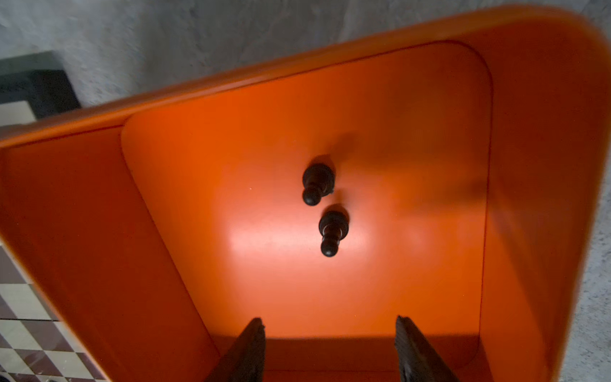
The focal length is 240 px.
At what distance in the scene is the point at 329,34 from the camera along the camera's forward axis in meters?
0.101

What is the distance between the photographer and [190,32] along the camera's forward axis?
114 mm

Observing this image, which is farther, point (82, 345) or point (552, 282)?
point (82, 345)

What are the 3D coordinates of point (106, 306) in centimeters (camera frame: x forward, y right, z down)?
(12.4, -9.3, 5.1)

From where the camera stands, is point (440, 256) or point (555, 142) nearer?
point (555, 142)

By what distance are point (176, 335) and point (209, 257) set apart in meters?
0.051

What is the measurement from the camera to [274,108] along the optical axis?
0.373 ft

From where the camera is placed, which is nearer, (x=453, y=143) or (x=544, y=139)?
(x=544, y=139)

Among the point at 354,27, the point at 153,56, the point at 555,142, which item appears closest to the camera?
the point at 555,142

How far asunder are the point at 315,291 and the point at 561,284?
0.376ft

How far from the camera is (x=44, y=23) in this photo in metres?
0.128

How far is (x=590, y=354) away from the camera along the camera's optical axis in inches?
5.05

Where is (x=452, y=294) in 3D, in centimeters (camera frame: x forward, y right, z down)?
(12.9, 8.3, 5.5)

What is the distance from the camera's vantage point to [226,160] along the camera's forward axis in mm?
129

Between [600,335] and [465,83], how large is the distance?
162 mm

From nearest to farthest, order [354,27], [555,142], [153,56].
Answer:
[555,142], [354,27], [153,56]

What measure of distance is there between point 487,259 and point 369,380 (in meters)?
0.112

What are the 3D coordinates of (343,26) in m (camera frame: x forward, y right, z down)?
(0.099, 0.016, -0.063)

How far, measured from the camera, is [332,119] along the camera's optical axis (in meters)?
0.109

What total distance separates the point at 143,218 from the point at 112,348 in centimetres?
6.0

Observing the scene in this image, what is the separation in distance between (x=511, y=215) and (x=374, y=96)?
70 mm

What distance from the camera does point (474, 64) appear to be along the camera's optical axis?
90 mm

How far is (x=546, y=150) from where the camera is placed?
0.205 ft
